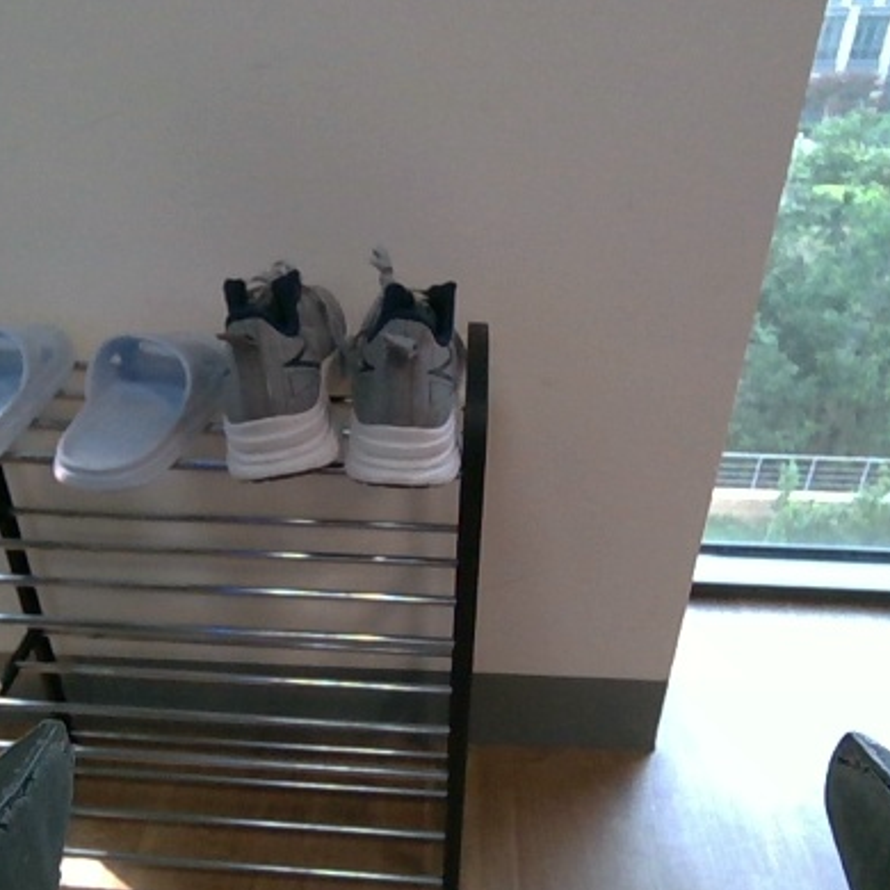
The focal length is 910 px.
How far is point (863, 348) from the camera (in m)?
1.139
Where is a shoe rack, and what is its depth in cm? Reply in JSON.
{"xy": [318, 724], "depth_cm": 106.3}
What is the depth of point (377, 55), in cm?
67.1
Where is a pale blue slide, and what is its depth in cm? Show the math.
Pixel: (156, 386)
Edges: (114, 487), (175, 333)
Size in the image = √((175 - 114)² + (487 - 333)²) = 166 px
True size ≈ 12.4 cm
Depth = focal length · true size / size in the image = 910 · 12.4 / 166 = 68.0 cm
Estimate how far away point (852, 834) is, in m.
0.095
